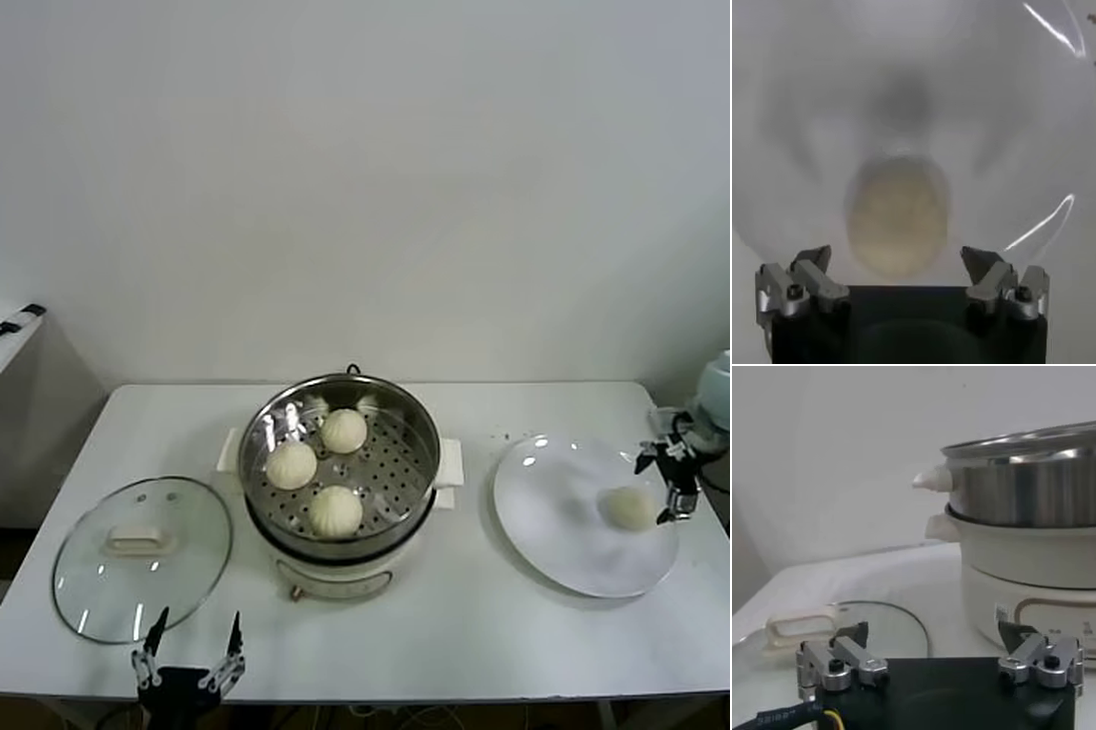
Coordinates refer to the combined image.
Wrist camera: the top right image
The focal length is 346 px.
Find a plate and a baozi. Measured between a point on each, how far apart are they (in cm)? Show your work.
Plate: pixel (772, 135), depth ~ 27.0 cm
Baozi: pixel (896, 216), depth ~ 28.3 cm
Difference across the image ~ 11.7 cm
Depth difference = 28.3 - 27.0 = 1.3 cm
Total distance = sqrt(difference across the image**2 + depth difference**2) = sqrt(11.7**2 + 1.3**2) = 11.8 cm
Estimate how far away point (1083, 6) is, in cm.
29.6
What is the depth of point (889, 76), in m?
0.279
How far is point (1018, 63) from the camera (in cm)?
28.5
